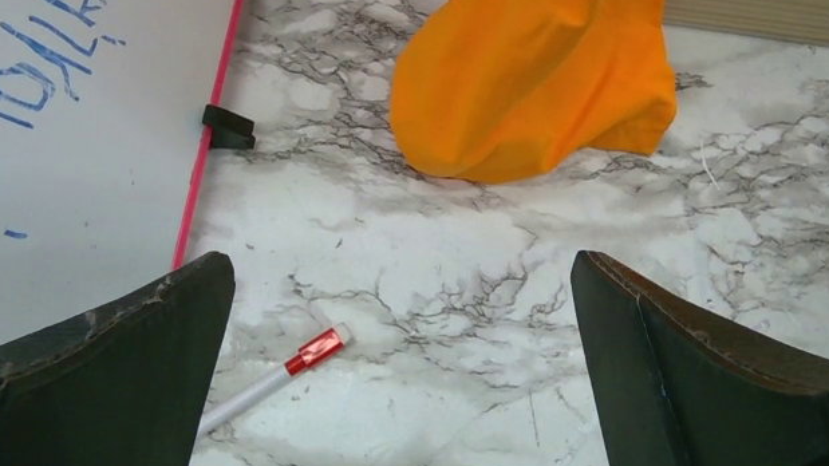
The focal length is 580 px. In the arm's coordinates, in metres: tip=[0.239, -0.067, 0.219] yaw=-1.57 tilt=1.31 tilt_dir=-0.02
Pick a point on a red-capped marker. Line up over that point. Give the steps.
Red-capped marker: pixel (283, 372)
Going straight down, the gripper lands at: (386, 374)
Gap right in the picture ≈ -0.058 m
Gap up in the picture ≈ -0.001 m
Picture right, in the arm's axes = (cos(yaw), sin(yaw)) = (cos(-1.57), sin(-1.57)) = (0.001, -1.000)
Picture up, in the arm's axes = (-sin(yaw), cos(yaw)) = (1.000, 0.001)
Move = gap right * picture right + gap up * picture up = -0.058 * (0.001, -1.000) + (-0.001) * (1.000, 0.001) = (-0.001, 0.058) m
Target = tip + move = (0.239, -0.067) + (-0.001, 0.058) = (0.238, -0.009) m
Distance to move = sqrt((-0.001)^2 + 0.058^2) = 0.058 m
Lined up before the move (within 0.02 m)? 0.058 >= 0.02, so no
